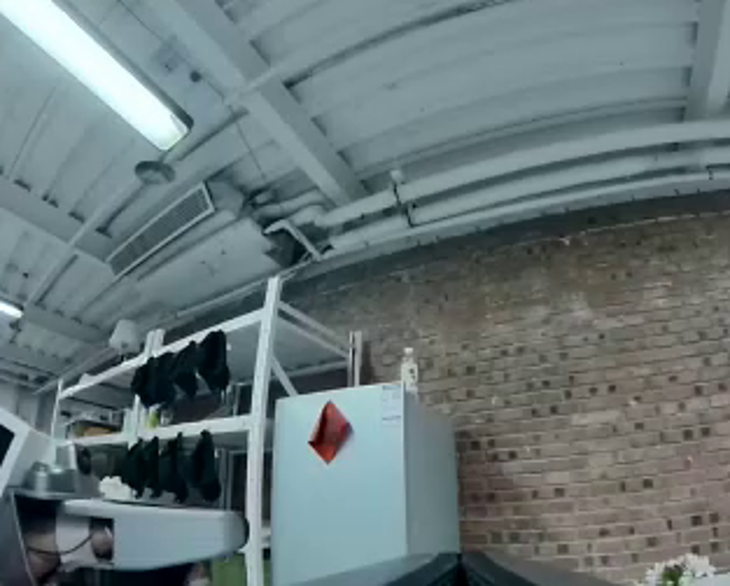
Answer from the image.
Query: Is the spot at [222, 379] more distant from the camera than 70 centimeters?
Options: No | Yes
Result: Yes
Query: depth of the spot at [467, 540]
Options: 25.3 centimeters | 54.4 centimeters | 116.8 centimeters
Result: 116.8 centimeters
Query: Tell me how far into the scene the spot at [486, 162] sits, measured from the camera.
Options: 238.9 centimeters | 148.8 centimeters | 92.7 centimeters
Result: 148.8 centimeters
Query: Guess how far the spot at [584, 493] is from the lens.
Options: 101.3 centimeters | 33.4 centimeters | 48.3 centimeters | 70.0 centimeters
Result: 101.3 centimeters
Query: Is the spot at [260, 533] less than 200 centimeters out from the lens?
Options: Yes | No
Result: Yes
